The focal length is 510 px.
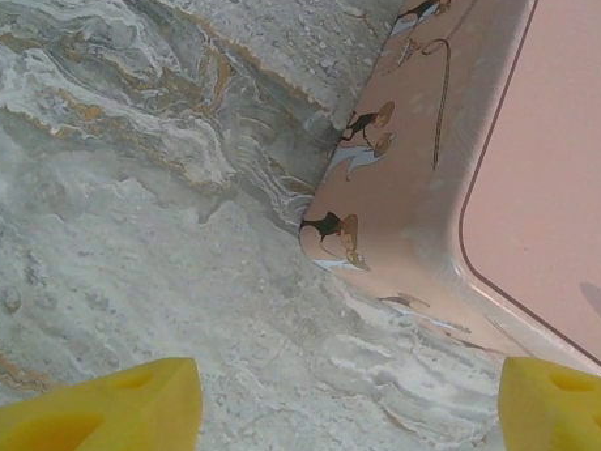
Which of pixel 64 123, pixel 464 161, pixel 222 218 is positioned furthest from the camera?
pixel 222 218

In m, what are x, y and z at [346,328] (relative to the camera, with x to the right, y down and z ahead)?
(0.020, 0.044, 0.222)

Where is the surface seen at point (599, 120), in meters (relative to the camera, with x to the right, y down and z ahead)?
(0.107, -0.037, 0.175)

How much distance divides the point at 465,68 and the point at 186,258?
4.54 inches

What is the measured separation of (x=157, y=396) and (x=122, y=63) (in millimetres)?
129

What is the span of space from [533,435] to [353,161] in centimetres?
13.2

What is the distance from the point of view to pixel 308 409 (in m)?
0.212

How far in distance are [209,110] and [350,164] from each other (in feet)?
0.186

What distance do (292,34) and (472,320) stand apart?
13.1cm

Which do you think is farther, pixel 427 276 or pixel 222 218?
pixel 222 218

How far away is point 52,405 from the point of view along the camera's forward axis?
0.077m

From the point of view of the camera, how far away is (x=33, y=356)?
161 millimetres

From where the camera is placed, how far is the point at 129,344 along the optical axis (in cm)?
17.5

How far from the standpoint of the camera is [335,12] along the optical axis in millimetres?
217

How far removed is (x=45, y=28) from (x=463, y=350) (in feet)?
0.747

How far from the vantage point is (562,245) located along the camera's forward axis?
0.529 feet

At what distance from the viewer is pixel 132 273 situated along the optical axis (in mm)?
175

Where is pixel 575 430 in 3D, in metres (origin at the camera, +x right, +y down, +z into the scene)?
(0.035, 0.026, 0.064)

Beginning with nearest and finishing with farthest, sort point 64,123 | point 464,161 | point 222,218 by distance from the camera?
point 464,161, point 64,123, point 222,218

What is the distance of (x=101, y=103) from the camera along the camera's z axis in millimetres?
169

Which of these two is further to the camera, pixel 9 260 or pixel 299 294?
pixel 299 294

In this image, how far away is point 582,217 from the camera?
0.168m

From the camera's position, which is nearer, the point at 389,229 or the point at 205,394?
the point at 389,229
